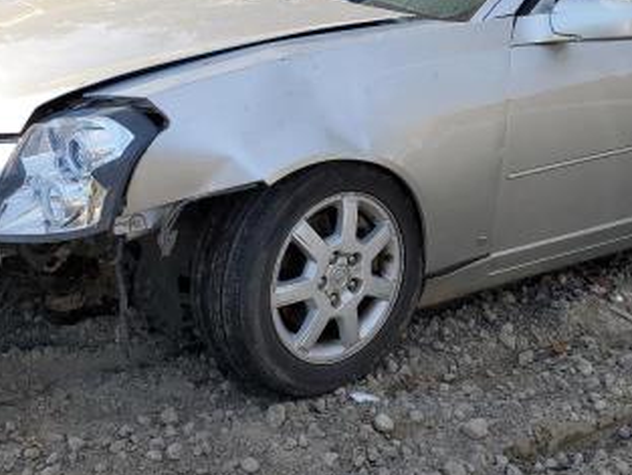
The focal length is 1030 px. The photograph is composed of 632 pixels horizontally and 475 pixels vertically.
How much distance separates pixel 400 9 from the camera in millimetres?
3374

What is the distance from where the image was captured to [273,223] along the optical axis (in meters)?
2.83

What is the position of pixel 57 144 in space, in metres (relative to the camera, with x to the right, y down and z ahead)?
(-0.66, -0.24, 2.68)

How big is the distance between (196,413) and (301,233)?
612 mm

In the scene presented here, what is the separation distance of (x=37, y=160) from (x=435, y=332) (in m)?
1.59

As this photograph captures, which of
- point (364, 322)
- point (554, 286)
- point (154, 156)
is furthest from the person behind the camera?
point (554, 286)

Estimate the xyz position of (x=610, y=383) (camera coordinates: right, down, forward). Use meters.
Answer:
(0.98, 0.48, 3.41)

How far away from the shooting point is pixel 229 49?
2.95m

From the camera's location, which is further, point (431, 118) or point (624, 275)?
point (624, 275)

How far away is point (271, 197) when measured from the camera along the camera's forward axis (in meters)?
2.85

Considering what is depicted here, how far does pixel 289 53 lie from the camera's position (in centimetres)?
293

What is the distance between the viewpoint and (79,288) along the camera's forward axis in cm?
308

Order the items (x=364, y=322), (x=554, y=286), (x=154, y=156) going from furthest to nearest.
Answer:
(x=554, y=286)
(x=364, y=322)
(x=154, y=156)

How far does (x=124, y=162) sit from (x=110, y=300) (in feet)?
1.95

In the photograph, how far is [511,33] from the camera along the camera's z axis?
3259 mm

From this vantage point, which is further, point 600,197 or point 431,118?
point 600,197

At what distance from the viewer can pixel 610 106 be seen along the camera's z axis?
3516 mm

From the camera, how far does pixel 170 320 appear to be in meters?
3.04

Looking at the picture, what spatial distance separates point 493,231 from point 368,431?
2.58 feet

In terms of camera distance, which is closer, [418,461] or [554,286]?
[418,461]

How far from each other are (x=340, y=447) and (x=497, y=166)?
1.01 m

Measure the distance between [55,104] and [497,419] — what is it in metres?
1.59

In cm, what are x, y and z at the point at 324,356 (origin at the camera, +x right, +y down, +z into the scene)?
(3, 35, 311)
